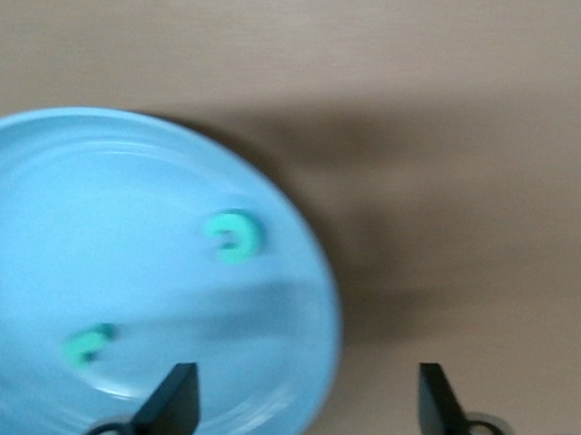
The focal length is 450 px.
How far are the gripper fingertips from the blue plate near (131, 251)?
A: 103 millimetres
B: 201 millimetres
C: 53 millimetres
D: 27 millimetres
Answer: A
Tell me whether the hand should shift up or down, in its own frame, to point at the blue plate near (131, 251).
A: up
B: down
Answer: A
